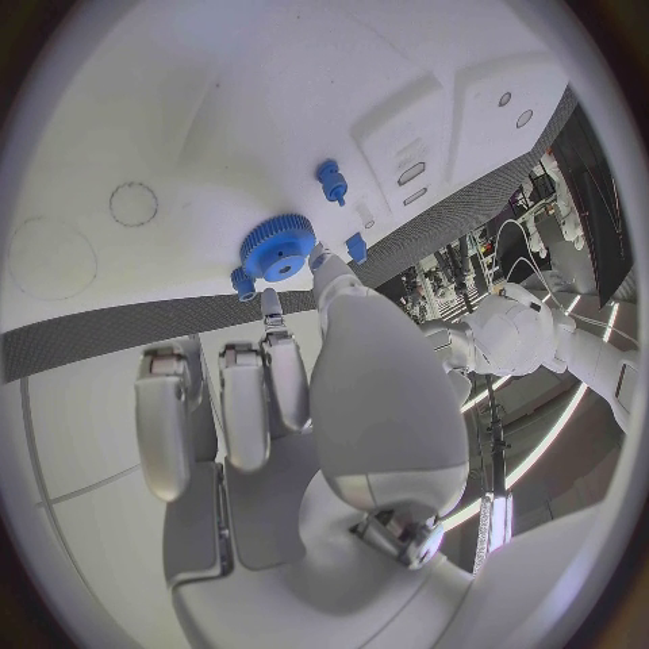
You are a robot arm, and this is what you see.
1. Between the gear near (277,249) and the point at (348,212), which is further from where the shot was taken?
the point at (348,212)
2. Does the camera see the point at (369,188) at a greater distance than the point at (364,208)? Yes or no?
no
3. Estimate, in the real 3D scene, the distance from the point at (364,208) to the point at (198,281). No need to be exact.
around 153 mm
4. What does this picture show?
A robot hand reaches toward a blue gear on a white surface, with other small blue parts nearby and a white robot arm in the background.
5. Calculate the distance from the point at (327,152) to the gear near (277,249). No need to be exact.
around 63 mm
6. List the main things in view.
Robot hand, blue gear, small blue parts, white surface, white robot arm, cables, light strips
